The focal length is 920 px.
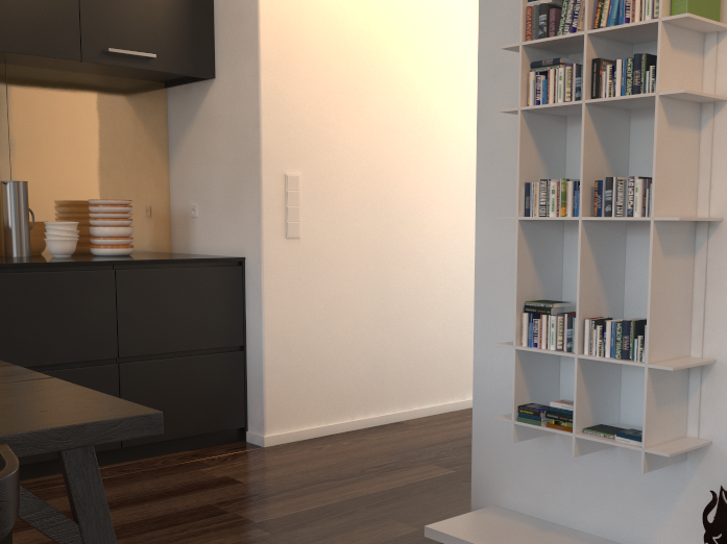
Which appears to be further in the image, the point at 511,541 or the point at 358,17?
the point at 358,17

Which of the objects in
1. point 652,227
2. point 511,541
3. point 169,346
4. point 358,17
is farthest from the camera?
point 358,17

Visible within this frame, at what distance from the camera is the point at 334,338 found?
4584mm

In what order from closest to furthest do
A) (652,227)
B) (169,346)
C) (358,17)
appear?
1. (652,227)
2. (169,346)
3. (358,17)

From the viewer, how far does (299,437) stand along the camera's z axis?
4461 millimetres

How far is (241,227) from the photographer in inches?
174

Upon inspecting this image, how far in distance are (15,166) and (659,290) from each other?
3.14m

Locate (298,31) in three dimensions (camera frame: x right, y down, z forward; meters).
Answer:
(-0.29, -1.10, 4.38)

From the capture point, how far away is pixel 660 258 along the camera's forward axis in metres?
2.47

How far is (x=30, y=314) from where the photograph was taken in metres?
3.78

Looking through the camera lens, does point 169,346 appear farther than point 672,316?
Yes

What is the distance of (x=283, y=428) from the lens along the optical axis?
4408mm

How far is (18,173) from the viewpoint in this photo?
4.43 meters

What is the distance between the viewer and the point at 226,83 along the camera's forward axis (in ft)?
14.6

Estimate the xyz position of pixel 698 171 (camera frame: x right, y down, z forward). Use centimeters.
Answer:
(94, -28, 257)

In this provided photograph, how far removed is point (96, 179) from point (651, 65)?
3.01 metres

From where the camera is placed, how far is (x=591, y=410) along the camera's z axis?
270cm

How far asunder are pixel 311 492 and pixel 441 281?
70.0 inches

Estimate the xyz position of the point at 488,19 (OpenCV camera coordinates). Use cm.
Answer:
(43, -85, 318)

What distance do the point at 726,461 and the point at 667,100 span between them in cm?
102

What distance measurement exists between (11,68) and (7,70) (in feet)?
0.07

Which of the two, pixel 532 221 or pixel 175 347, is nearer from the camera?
pixel 532 221

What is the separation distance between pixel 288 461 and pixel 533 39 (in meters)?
2.18
